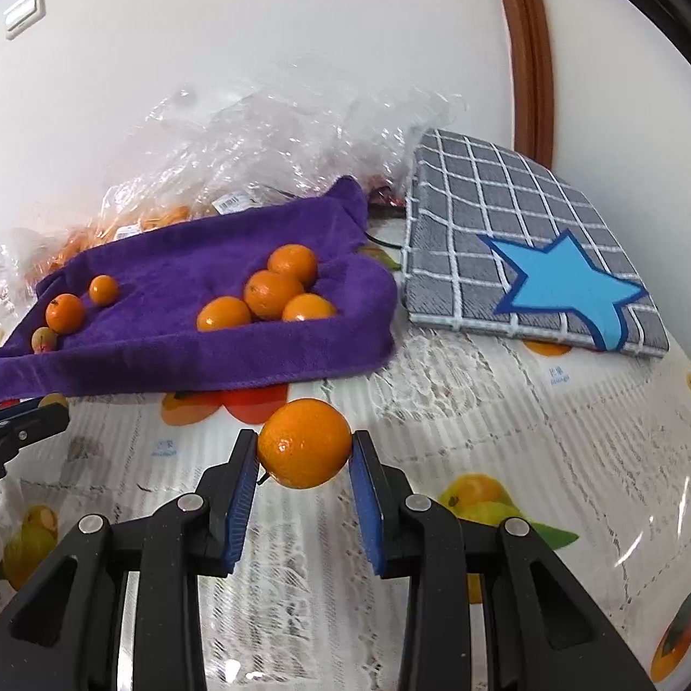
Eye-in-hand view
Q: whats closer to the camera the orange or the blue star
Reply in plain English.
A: The orange is the nearer one.
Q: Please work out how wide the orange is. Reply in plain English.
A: The orange: about 3.2 cm.
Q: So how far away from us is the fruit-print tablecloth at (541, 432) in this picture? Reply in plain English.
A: I'd say 14.7 cm.
